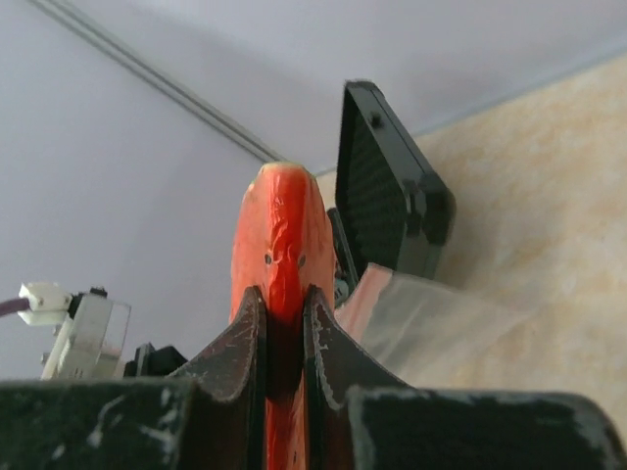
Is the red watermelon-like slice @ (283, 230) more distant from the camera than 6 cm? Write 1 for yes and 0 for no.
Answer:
1
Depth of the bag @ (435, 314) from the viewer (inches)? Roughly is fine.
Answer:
18 in
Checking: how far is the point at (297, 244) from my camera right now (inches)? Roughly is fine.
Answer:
5 in
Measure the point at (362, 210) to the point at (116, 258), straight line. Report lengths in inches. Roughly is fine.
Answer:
19 in
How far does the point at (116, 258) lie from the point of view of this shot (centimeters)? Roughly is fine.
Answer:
80 cm
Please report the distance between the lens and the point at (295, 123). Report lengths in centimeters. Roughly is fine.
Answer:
88 cm
